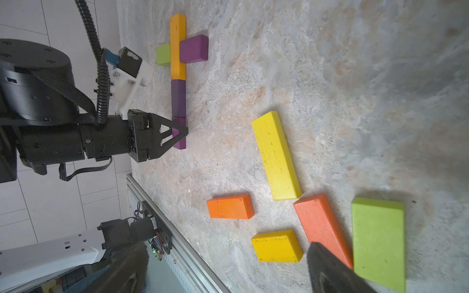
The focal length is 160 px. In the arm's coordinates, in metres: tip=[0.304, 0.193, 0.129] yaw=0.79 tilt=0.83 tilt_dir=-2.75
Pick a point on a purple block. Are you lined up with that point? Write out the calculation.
Purple block: pixel (194, 49)
Spot straight below the gripper: (305, 193)
Error right in the picture ≈ -0.174 m
Error up in the picture ≈ 0.173 m
Picture right, in the arm's axes = (cos(yaw), sin(yaw)) = (cos(0.79), sin(0.79)) = (0.704, 0.710)
Picture up, in the arm's axes = (-sin(yaw), cos(yaw)) = (-0.710, 0.704)
Move = error right * picture right + error up * picture up = -0.174 * (0.704, 0.710) + 0.173 * (-0.710, 0.704) = (-0.245, -0.002) m
New position = tip + move = (0.304, 0.193) + (-0.245, -0.002) = (0.059, 0.191) m
Length of the move = sqrt((-0.245)^2 + (-0.002)^2) = 0.245 m
Lined up (within 0.02 m)? 0.245 >= 0.02, so no
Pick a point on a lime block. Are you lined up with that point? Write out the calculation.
Lime block: pixel (163, 53)
Spot straight below the gripper: (305, 193)
Error right in the picture ≈ -0.278 m
Error up in the picture ≈ 0.193 m
Picture right, in the arm's axes = (cos(yaw), sin(yaw)) = (cos(0.79), sin(0.79)) = (0.704, 0.710)
Picture up, in the arm's axes = (-sin(yaw), cos(yaw)) = (-0.710, 0.704)
Move = error right * picture right + error up * picture up = -0.278 * (0.704, 0.710) + 0.193 * (-0.710, 0.704) = (-0.333, -0.062) m
New position = tip + move = (0.304, 0.193) + (-0.333, -0.062) = (-0.029, 0.131) m
Length of the move = sqrt((-0.333)^2 + (-0.062)^2) = 0.339 m
Lined up (within 0.02 m)? 0.339 >= 0.02, so no
